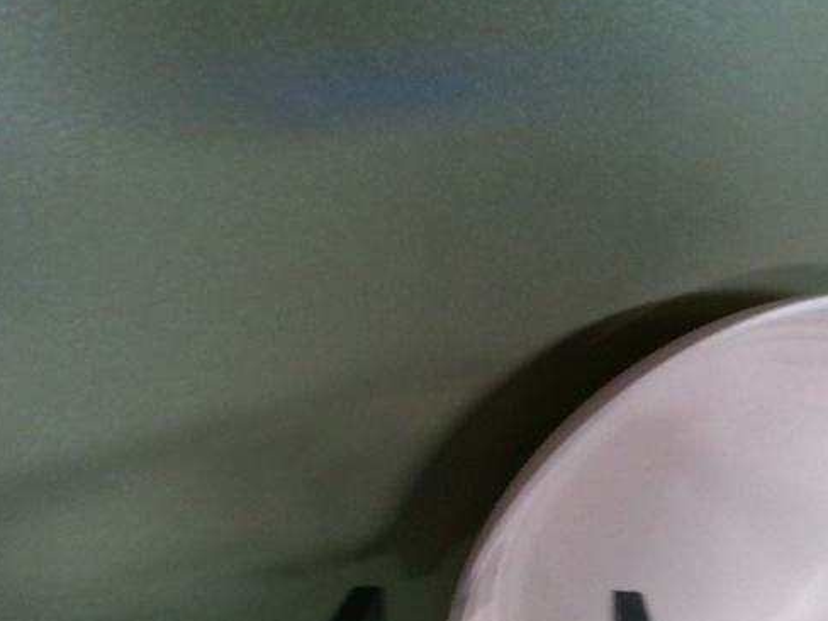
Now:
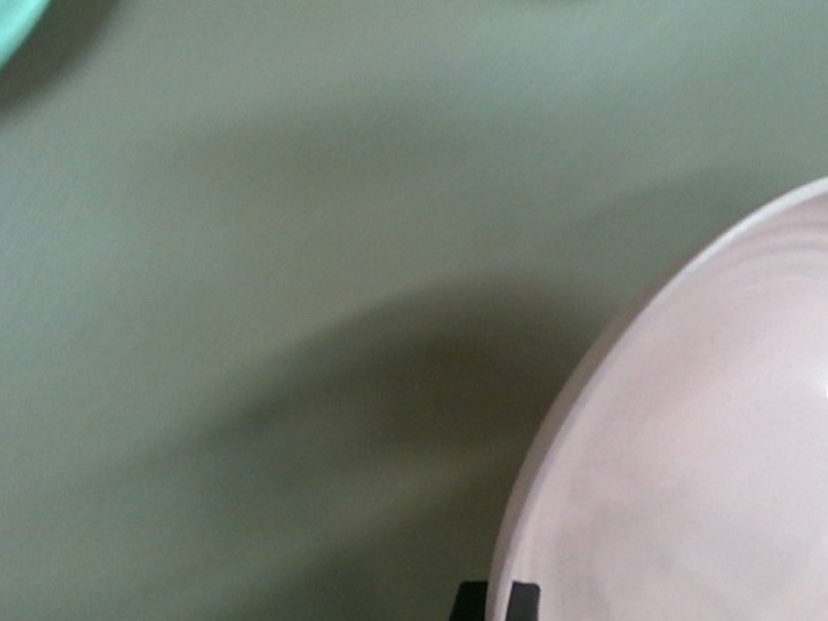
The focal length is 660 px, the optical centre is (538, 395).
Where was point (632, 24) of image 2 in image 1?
out of view
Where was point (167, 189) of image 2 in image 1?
out of view
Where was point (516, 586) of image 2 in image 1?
on the gripper
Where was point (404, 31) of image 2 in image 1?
out of view
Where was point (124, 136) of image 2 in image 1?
out of view
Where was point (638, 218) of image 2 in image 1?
out of view
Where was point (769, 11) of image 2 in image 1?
out of view
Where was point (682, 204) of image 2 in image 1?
out of view
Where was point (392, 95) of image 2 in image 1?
out of view
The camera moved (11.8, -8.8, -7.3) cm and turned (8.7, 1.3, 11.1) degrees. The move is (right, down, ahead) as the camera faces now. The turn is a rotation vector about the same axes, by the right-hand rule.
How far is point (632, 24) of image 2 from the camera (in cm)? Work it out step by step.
Match in image 1: out of view, so can't triangulate
Estimated depth ≈ 24.3 cm
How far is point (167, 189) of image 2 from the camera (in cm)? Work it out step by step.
Match in image 1: out of view, so can't triangulate
Estimated depth ≈ 19.5 cm
